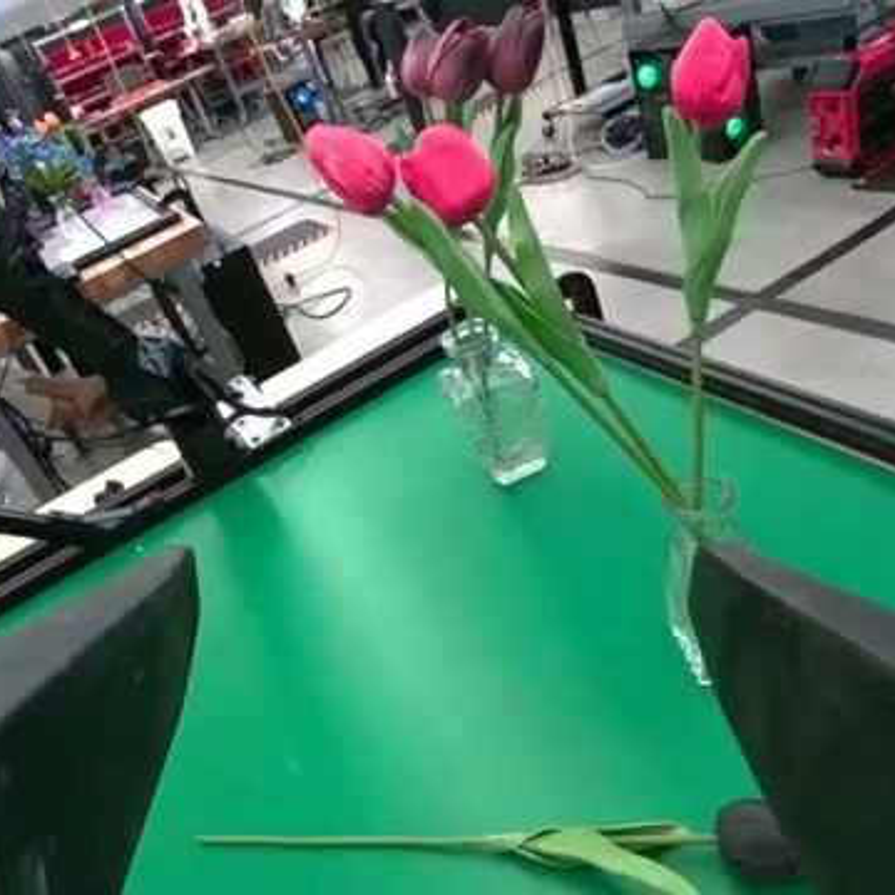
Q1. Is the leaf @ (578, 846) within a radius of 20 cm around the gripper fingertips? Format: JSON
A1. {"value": false}

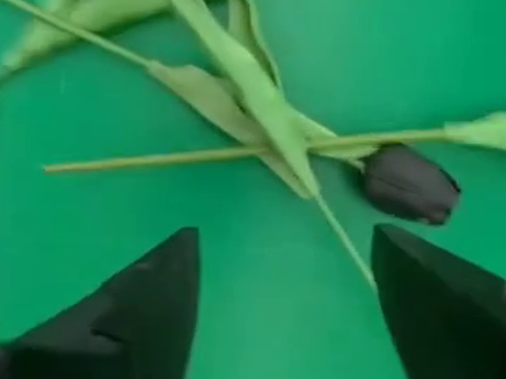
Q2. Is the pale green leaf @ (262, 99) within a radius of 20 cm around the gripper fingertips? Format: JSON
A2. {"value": true}

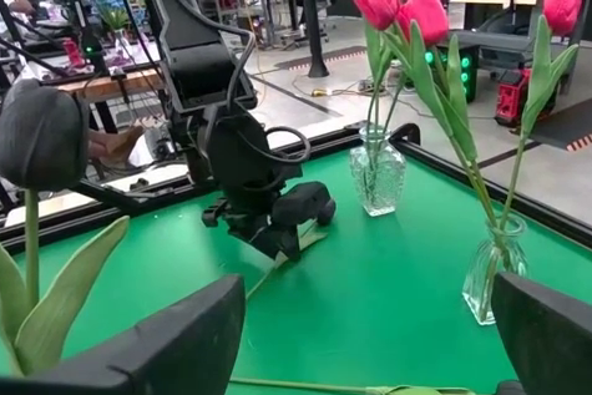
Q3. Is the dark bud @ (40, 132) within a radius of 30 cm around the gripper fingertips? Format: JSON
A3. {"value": true}

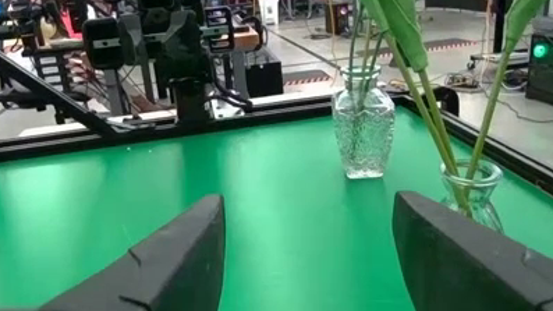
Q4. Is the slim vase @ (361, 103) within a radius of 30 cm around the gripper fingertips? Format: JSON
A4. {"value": false}

